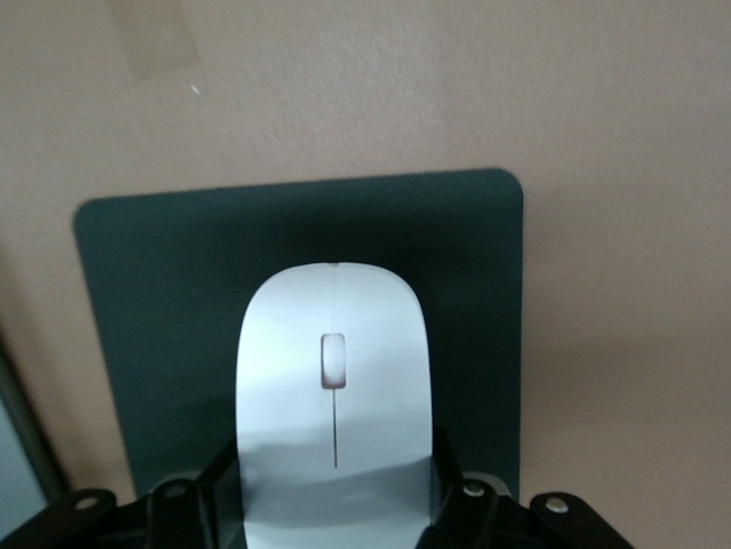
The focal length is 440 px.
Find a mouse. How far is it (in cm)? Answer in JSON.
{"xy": [334, 388], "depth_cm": 12.5}
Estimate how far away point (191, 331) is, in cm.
16.9
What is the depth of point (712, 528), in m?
0.195
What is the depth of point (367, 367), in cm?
12.7
